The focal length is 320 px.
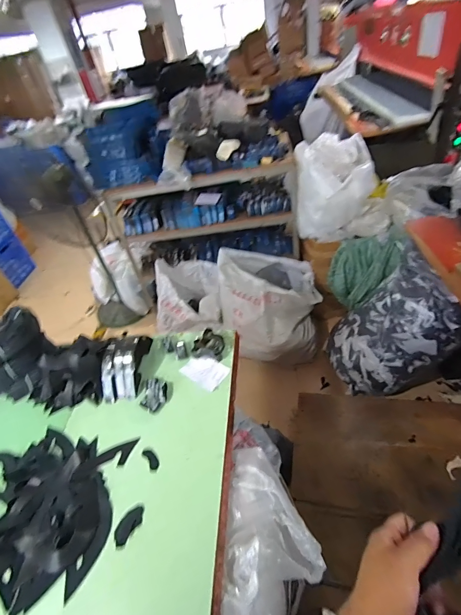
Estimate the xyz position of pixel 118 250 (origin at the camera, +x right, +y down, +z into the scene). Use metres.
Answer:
(-0.860, -0.433, 2.449)

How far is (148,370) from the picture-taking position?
112.1 centimetres

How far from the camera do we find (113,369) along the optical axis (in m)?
1.05

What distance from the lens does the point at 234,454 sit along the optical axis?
0.89 m

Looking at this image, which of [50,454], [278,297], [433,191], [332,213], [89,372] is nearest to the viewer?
[50,454]

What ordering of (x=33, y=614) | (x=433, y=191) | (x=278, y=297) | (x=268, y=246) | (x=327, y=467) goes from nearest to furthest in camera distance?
(x=33, y=614) < (x=433, y=191) < (x=327, y=467) < (x=278, y=297) < (x=268, y=246)

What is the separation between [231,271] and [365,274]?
76.3cm

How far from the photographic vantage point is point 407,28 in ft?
5.67

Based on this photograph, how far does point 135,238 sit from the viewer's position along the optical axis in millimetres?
1955

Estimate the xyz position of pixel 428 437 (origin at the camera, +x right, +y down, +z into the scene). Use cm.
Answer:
(88.9, 58.1, 143.4)

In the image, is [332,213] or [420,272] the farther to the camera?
[332,213]

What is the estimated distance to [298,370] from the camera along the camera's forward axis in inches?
72.78

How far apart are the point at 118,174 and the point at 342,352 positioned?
1569 mm

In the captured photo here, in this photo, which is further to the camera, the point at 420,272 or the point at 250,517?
the point at 420,272

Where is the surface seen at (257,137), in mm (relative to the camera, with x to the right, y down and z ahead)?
(149, -926, 1746)

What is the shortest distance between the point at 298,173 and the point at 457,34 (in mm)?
861

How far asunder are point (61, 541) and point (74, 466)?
0.18m

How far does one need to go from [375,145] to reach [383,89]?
68.4cm

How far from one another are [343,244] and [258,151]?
67.3 cm

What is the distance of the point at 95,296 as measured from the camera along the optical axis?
260.4cm

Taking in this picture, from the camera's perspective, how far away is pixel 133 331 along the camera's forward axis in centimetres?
242.0

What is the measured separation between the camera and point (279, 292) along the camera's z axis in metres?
1.78
